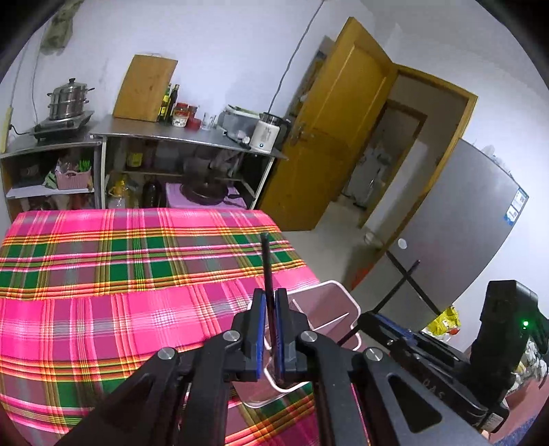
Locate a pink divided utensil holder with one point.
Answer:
(338,302)

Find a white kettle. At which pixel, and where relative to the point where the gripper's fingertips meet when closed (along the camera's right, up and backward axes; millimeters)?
(266, 132), offset (-34, 665, -993)

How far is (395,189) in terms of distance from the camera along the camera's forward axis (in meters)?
2.518

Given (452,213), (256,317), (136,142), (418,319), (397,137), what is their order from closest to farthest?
(256,317)
(452,213)
(418,319)
(136,142)
(397,137)

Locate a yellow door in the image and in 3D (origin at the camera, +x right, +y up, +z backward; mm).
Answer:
[347,130], at (622, 908, -1506)

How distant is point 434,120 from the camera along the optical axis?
1.796 m

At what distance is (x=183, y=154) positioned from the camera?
50.28 inches

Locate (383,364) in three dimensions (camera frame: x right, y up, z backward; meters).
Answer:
(0.040, -0.045, -0.058)

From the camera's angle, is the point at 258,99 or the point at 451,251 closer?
the point at 451,251

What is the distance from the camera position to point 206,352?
0.069 m

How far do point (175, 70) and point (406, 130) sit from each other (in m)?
3.091

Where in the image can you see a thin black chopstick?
[267,261]

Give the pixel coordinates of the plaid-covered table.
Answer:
(137, 274)

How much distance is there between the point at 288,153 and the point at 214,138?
54.5 centimetres

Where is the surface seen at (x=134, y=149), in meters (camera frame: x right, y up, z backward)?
(-0.872, 0.578, -1.038)

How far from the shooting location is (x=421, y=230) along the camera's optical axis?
2.899 feet

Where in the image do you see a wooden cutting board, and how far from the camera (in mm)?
(146,89), 871 mm

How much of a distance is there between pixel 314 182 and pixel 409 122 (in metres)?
2.187

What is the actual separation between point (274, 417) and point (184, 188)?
4.398 feet

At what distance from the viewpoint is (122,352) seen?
0.203 metres

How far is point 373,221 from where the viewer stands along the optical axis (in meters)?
2.860

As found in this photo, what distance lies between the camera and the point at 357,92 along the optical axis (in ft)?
4.113
